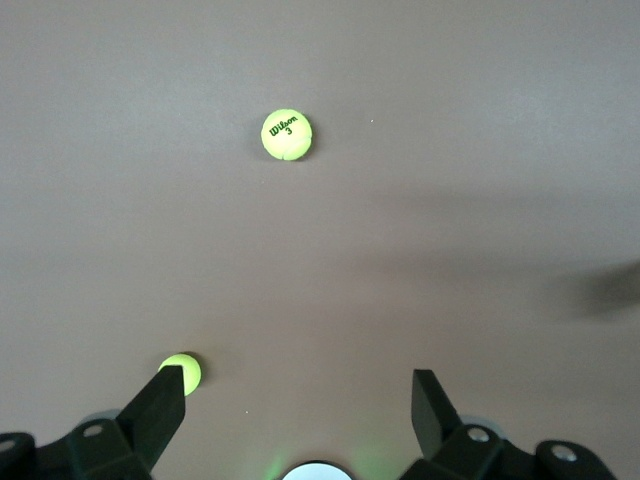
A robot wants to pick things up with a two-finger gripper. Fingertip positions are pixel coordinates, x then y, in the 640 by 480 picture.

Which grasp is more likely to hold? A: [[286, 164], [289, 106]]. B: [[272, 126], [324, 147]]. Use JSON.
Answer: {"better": "A", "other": "finger_hits_object"}

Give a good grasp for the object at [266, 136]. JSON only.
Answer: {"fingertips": [[277, 165], [298, 104]]}

